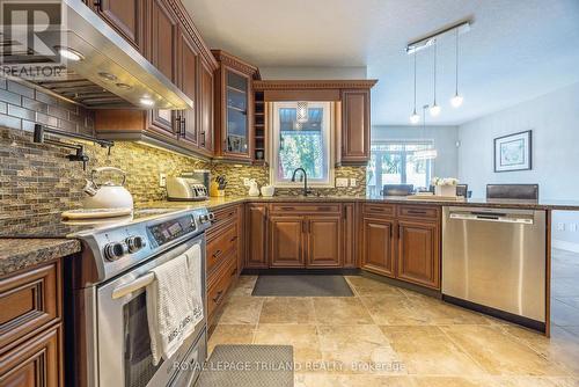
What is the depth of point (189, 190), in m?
2.19
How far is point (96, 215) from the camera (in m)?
0.98
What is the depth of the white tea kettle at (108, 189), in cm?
118.5
